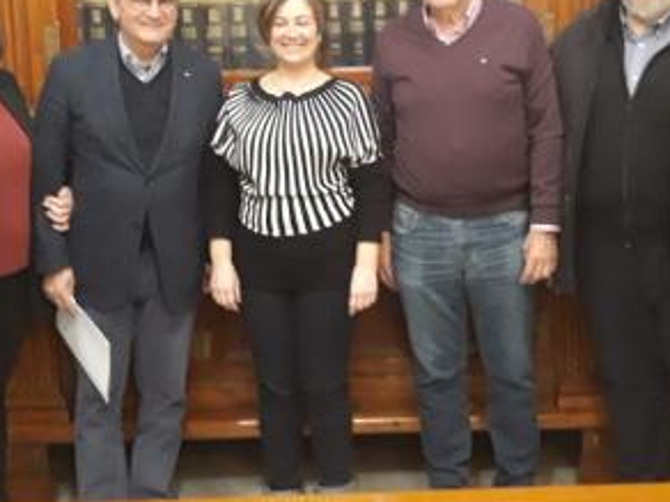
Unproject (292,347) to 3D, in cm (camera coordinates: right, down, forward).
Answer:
(-10, 23, 279)

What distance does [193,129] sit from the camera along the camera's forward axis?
2625 mm

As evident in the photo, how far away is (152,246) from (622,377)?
3.87 feet

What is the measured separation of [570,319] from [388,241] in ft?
2.06

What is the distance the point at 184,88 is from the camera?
8.59 ft

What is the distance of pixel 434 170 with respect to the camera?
2.59 meters

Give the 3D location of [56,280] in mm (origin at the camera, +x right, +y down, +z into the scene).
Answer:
(-651, 67, 2671)

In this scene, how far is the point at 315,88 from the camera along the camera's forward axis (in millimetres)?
2569

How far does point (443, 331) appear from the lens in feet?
9.11

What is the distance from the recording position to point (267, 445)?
9.40 feet

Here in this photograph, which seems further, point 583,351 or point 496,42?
point 583,351

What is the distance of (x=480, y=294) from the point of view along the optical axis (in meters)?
2.72

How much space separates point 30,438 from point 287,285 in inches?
37.4

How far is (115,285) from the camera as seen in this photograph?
2.67 metres

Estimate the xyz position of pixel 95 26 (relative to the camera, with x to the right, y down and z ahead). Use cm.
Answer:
(-67, -63, 312)

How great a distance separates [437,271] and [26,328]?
99 centimetres

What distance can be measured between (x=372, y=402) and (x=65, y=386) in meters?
0.85

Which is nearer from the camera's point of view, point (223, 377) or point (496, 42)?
point (496, 42)

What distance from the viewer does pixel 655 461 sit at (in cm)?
283

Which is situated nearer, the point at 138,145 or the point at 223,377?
the point at 138,145

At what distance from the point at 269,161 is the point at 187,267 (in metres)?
0.34
